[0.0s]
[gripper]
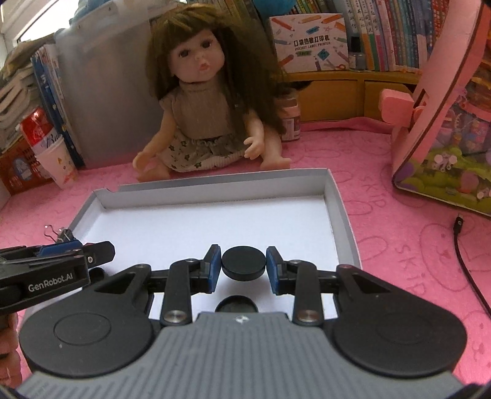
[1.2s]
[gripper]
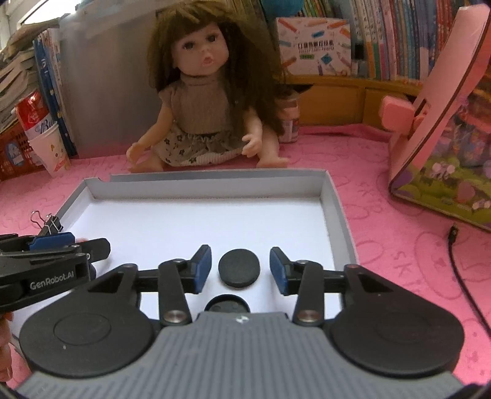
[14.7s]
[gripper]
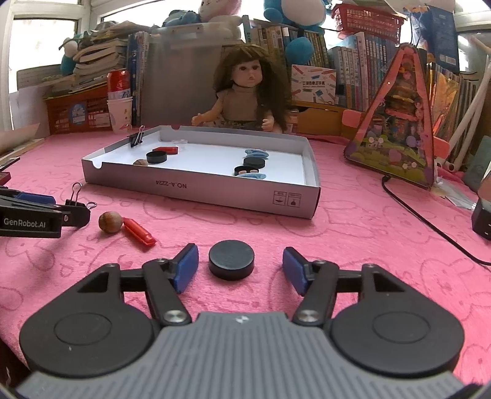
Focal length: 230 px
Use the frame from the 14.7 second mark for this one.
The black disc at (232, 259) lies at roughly 6.0 inches from the camera.
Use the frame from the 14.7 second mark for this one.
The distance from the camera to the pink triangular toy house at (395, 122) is 12.9 inches.
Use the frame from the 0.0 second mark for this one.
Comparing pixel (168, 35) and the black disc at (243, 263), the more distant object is pixel (168, 35).
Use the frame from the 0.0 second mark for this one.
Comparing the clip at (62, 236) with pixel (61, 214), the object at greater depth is pixel (61, 214).
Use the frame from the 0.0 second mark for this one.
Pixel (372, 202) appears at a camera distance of 8.5 inches.
